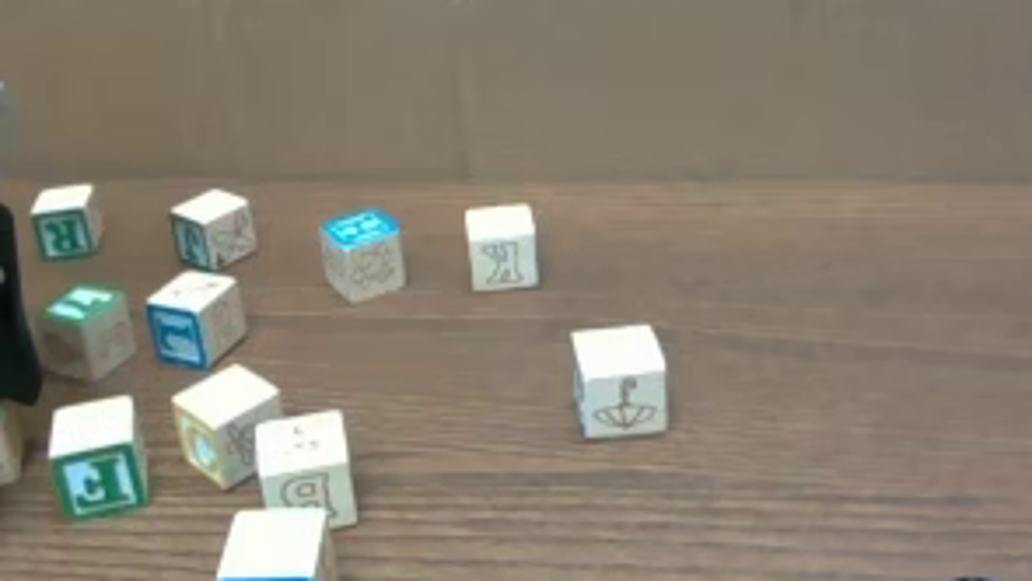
Q: How much distance separates the camera from the pale cube at x=613, y=355?
A: Approx. 41.0 centimetres.
Q: For my lab report, what is the width of the pale cube at x=613, y=355?
A: Approx. 3.2 centimetres.
